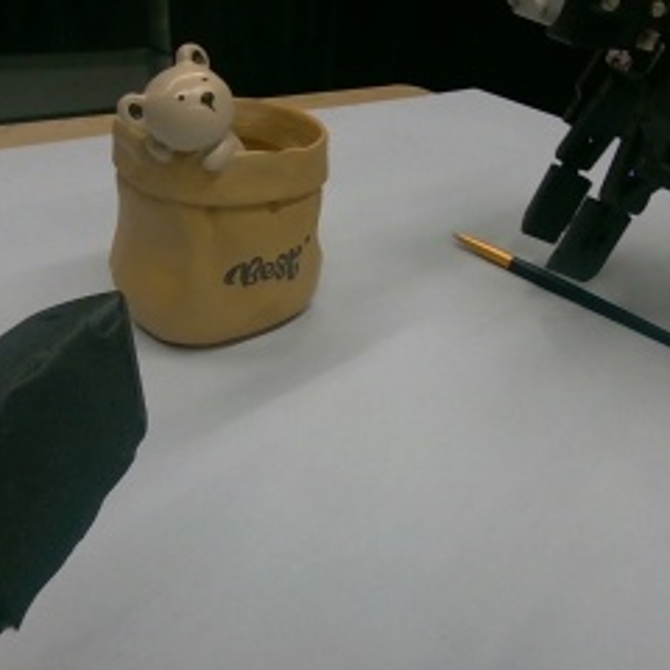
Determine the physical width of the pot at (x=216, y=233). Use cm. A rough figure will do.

7 cm

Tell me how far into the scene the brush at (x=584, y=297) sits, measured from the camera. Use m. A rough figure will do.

0.32 m

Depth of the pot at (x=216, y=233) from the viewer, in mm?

214 mm

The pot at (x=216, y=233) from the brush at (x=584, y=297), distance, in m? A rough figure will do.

0.19 m

